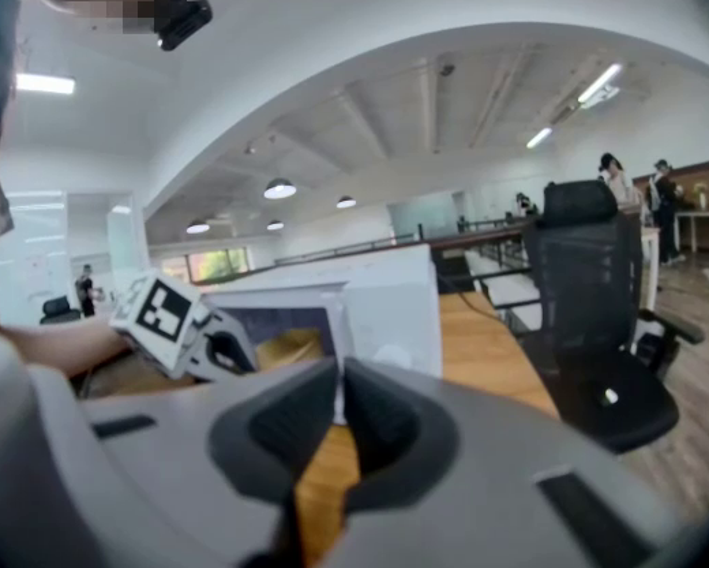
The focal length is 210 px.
Taking point <351, 449> as the closer one, how much farther is point <347, 234>? Answer in meters. Reply in plain English.
From the camera, point <347, 234> is more distant than point <351, 449> by 5.02 meters.
Taking point <207, 352> as the closer one, how much farther is point <161, 260>? Answer in meters. Reply in plain English.
From the camera, point <161, 260> is more distant than point <207, 352> by 3.44 meters.
Taking point <246, 359> as the closer one, how much farther is point <364, 96>? Answer in meters. Reply in plain English.
From the camera, point <364, 96> is more distant than point <246, 359> by 2.31 meters.
Along the viewing direction, how far away is point <284, 208>? Answer in meters. Reply in plain English.
Along the camera's viewing axis, point <284, 208> is 5.16 meters out.
How far do you reckon point <207, 352> is from point <161, 260>? Answer in meters. Reply in plain English.
The distance separating point <207, 352> and point <161, 260> is roughly 5.58 meters.
